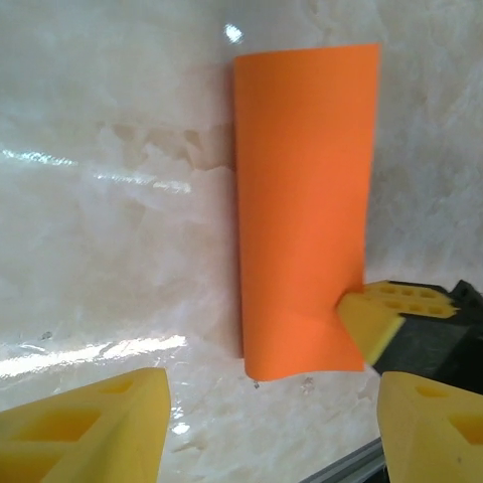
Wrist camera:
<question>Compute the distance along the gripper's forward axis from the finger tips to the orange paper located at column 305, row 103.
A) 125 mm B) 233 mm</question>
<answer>A)</answer>
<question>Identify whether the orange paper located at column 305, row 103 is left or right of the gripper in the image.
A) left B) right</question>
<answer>B)</answer>
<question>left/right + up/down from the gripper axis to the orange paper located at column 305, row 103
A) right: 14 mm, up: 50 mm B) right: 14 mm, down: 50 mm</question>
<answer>A)</answer>
